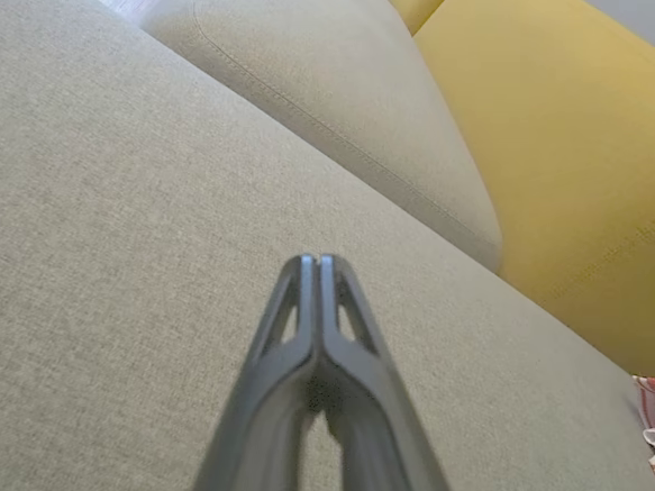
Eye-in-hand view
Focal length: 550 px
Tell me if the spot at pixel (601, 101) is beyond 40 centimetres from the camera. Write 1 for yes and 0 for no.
1
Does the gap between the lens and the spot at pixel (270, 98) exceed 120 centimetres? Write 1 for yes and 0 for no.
0
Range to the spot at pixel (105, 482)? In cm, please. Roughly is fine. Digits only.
17
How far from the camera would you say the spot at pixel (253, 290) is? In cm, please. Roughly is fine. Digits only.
27
